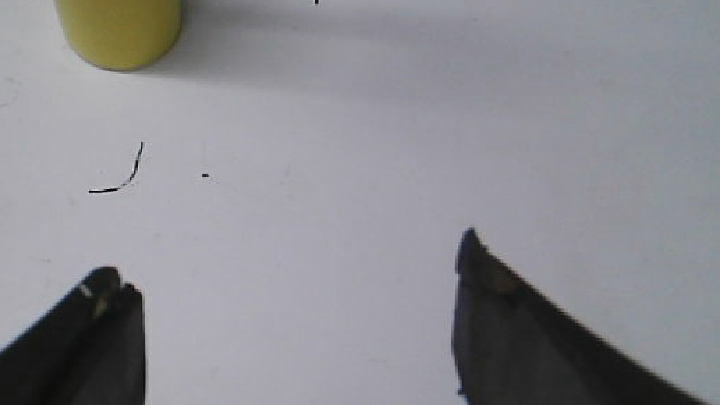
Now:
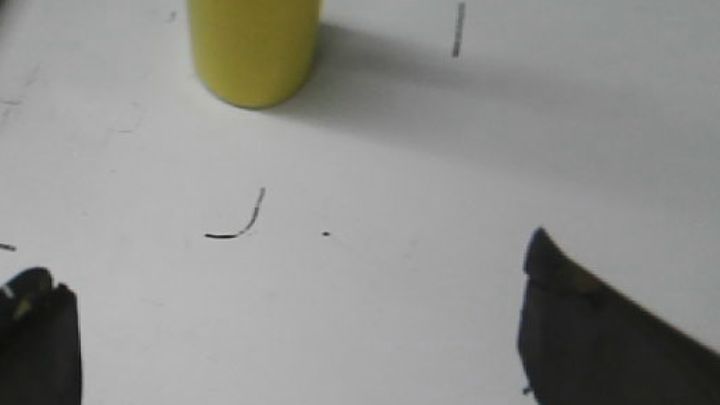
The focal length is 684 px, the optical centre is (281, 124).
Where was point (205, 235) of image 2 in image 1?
[88, 192]
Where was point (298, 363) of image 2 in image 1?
[187, 296]
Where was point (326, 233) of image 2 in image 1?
[205, 174]
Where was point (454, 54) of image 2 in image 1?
[315, 2]
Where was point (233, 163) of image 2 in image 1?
[112, 123]
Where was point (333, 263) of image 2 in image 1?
[215, 202]
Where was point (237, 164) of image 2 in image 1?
[117, 124]
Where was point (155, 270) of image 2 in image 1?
[42, 230]
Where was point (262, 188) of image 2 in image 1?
[141, 142]
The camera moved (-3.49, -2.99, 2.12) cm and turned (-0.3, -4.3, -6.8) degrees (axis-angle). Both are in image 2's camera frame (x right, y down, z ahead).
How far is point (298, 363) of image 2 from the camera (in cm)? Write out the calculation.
In image 1: (187, 296)
Lens distortion: small
Without the rotation = (187, 296) rotated by (0.3, 4.3, 6.8) degrees = (220, 282)
Parallax in y = 282 - 363 = -81 px
Pixels from centre = 282 - 124 = 158 px
Depth = (focal length * move down - pixels from centre * move ahead) / parallax = (684 * (-2.99) - 158 * 2.12) / (-81) = (-2045.16 - 334.96) / (-81) = -2380.12 / (-81) = 29.4 cm
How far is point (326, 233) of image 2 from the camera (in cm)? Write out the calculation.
In image 1: (205, 174)
Lens distortion: small
Without the rotation = (205, 174) rotated by (0.3, 4.3, 6.8) degrees = (251, 164)
Parallax in x = 251 - 326 = -75 px
Pixels from centre = 251 - 281 = -30 px
Depth = (focal length * move right - pixels from centre * move ahead) / parallax = (684 * (-3.49) - (-30) * 2.12) / (-75) = (-2387.16 - (-63.6)) / (-75) = -2323.56 / (-75) = 31.0 cm
